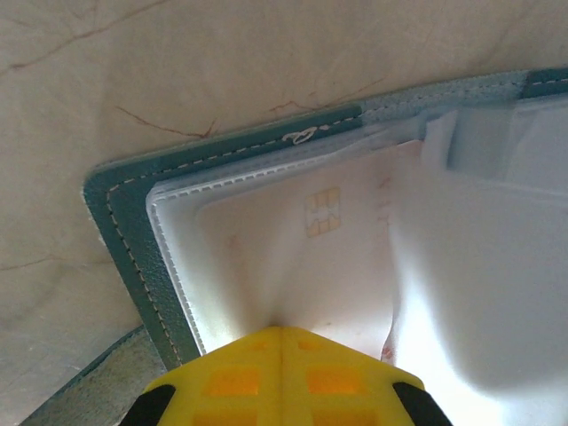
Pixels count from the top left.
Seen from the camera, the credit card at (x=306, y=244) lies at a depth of 8.3 cm.
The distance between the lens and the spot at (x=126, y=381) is 8.4 cm.
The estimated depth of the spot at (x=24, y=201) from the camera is 6.2 cm.
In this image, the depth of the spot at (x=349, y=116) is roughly 7.6 cm.
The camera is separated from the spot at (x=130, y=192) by 6.7 cm.
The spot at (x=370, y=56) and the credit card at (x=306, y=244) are 4.4 cm apart.
